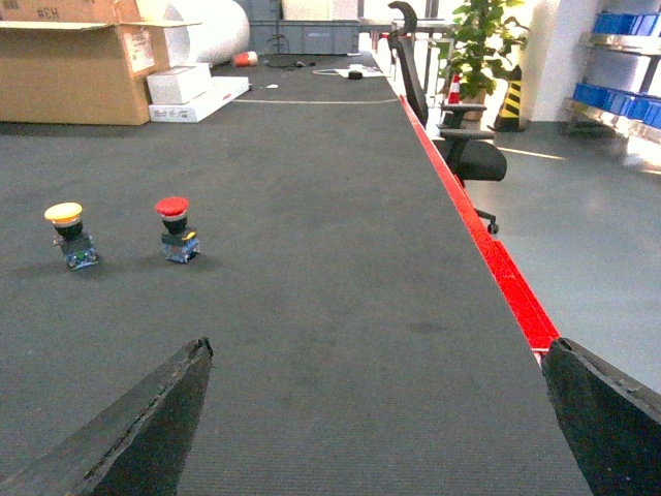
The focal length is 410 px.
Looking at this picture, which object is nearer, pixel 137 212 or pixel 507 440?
pixel 507 440

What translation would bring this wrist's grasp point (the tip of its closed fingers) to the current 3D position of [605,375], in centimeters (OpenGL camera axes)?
(4.6, -0.2, 1.6)

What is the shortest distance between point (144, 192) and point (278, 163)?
27.9cm

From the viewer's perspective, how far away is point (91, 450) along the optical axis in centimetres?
6.6

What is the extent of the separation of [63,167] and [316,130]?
0.594m

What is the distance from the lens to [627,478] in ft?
0.250

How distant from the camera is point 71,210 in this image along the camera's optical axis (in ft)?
1.610

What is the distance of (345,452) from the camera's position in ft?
1.031

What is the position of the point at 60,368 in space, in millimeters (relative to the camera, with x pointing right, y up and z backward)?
(-255, -103, -380)

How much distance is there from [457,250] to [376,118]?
2.531 feet

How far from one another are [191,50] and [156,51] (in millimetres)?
600

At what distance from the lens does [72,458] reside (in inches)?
2.52

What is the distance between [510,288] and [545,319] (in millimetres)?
62

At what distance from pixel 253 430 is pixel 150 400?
10.93 inches

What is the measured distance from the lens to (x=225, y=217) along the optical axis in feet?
2.179

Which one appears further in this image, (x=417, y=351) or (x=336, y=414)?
(x=417, y=351)

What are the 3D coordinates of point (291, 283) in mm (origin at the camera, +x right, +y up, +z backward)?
(-55, -33, -502)

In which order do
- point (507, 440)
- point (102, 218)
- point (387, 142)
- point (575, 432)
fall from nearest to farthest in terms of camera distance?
point (575, 432) < point (507, 440) < point (102, 218) < point (387, 142)

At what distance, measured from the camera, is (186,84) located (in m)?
1.180

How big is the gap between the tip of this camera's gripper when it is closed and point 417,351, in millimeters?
318

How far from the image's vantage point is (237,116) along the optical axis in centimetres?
125.1

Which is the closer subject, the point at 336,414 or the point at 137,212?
the point at 336,414

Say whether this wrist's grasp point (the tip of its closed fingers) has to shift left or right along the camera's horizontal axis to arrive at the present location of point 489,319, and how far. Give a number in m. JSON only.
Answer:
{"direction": "right", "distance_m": 0.154}

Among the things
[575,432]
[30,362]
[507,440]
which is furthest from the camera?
[30,362]

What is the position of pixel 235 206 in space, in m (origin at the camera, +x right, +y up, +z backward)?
(-0.172, 0.085, -0.704)

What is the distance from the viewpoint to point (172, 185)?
2.566 ft

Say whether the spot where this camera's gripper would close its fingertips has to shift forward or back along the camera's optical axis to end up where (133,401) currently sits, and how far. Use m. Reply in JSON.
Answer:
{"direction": "back", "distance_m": 0.025}
